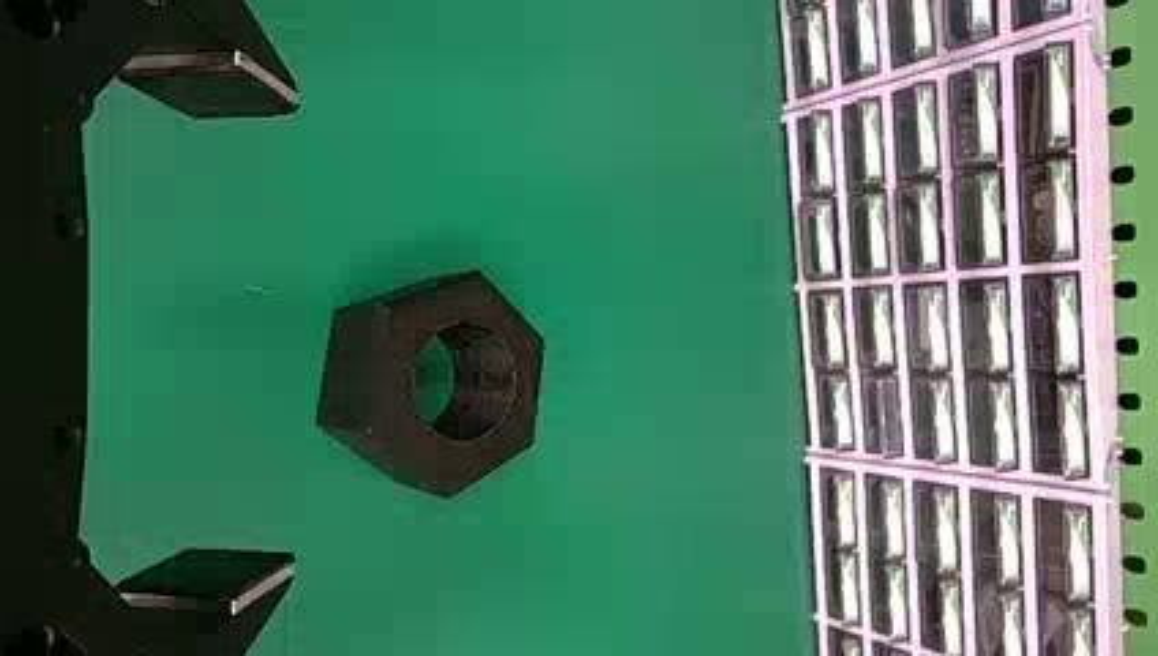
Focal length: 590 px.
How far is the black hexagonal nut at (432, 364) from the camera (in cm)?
24.5
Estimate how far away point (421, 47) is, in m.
0.29
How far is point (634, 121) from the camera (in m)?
0.41
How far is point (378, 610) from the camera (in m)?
0.27
